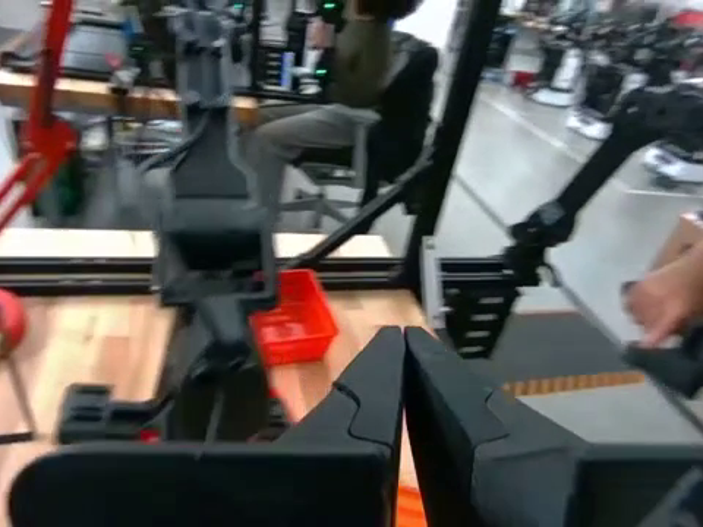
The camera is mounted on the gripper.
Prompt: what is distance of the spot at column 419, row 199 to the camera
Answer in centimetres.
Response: 76.2 cm

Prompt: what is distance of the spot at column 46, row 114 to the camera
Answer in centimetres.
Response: 53.8 cm

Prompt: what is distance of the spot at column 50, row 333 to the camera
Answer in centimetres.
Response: 64.0 cm

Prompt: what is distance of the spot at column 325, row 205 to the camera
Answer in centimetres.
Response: 237.0 cm

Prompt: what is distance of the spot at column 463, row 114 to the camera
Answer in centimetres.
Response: 68.5 cm

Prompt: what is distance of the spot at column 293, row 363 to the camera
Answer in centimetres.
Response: 66.2 cm

